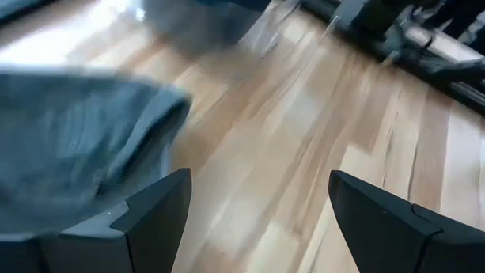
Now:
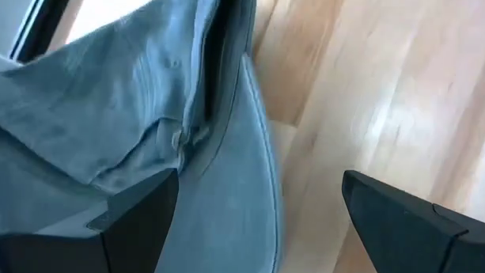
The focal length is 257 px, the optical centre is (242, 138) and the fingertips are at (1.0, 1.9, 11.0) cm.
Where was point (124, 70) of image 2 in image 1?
[60, 107]
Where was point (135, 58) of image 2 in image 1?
[74, 104]
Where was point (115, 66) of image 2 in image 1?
[53, 101]
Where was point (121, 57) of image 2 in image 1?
[62, 97]
